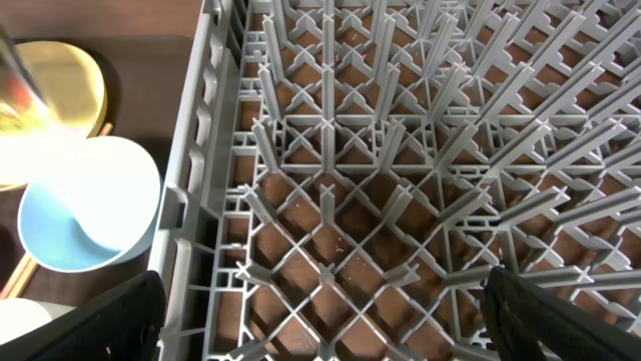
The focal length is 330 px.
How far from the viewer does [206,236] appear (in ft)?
0.908

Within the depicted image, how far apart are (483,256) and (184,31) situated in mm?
410

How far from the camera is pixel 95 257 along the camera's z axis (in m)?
0.290

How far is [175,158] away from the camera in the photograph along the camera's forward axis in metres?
0.228

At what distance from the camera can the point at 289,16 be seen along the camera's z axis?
0.386 metres

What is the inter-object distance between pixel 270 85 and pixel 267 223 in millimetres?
121

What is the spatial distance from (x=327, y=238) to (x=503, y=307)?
0.223 m

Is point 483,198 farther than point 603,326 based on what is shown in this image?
Yes

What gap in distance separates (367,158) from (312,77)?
11.3 cm

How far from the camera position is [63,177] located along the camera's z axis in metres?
0.293

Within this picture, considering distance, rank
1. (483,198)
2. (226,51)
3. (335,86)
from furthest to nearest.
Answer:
(335,86) → (226,51) → (483,198)

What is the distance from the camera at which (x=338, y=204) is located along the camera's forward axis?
1.018 ft

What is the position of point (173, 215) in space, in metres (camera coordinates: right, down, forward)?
(-0.099, 0.025, 0.225)

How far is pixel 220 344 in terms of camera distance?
0.272 m

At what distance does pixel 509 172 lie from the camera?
31.4 cm

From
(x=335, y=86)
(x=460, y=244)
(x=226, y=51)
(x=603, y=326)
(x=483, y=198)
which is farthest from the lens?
(x=335, y=86)

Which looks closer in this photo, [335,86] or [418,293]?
[418,293]

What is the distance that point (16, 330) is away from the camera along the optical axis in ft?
0.702

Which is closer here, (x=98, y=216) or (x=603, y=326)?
(x=603, y=326)

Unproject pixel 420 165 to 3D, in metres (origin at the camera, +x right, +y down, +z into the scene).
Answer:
(0.099, -0.012, 0.312)

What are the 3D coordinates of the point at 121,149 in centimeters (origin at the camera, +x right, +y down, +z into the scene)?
(-17.8, -2.6, 29.4)

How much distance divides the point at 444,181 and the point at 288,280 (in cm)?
17.2

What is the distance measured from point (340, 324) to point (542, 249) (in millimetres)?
184
